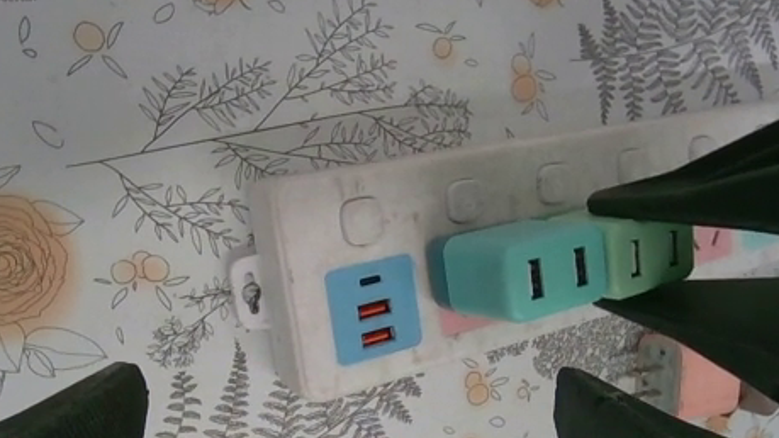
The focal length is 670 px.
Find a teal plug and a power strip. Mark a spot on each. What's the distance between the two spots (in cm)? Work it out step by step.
Teal plug: at (526, 269), depth ≈ 20.0 cm
Power strip: at (350, 224), depth ≈ 22.4 cm
Gap in the image plane ≈ 5.5 cm
Depth gap = 22.4 − 20.0 = 2.4 cm
Total distance = √(gap in the image plane² + depth gap²) = √(5.5² + 2.4²) = 6.0 cm
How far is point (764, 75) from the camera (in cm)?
34.4
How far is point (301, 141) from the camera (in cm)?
24.5
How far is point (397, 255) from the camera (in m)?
0.234
